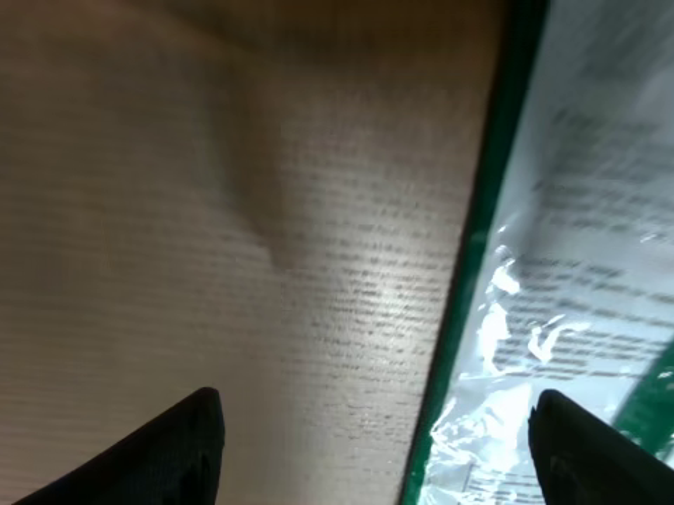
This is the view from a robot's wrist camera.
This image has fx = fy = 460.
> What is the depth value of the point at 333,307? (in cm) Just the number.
12.9
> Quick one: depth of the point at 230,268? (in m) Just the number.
0.125
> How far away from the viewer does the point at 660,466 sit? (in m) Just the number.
0.060
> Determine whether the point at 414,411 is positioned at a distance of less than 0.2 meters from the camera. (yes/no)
yes
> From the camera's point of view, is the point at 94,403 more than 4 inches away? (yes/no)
yes
